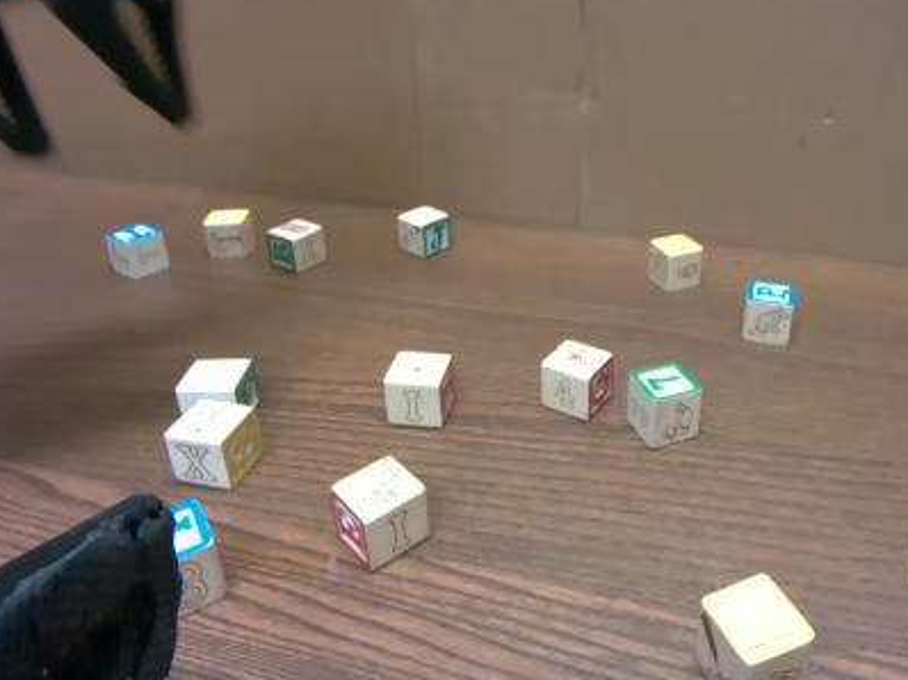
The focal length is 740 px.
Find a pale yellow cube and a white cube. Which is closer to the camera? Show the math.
Pale yellow cube: at (751, 642), depth: about 25.1 cm
White cube: at (382, 516), depth: about 30.7 cm
Comparison: 25.1 < 30.7
Answer: pale yellow cube
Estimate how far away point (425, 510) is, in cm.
32.4
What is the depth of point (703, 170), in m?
0.597
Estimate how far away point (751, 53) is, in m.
0.549
